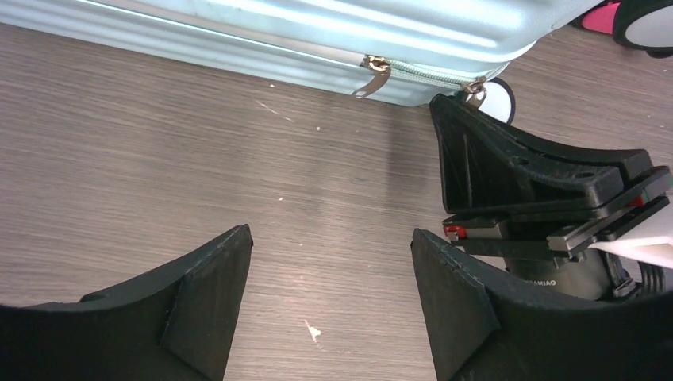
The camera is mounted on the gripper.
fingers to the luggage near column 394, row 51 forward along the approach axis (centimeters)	9.4
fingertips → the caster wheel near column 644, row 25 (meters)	0.174
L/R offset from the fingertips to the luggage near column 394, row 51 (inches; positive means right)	1.4
